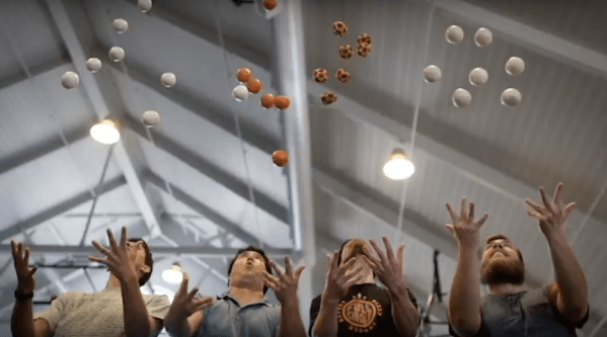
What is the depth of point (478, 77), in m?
4.05
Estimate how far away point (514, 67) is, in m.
3.90
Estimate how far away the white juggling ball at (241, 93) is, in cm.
470.3
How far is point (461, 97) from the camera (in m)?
4.18
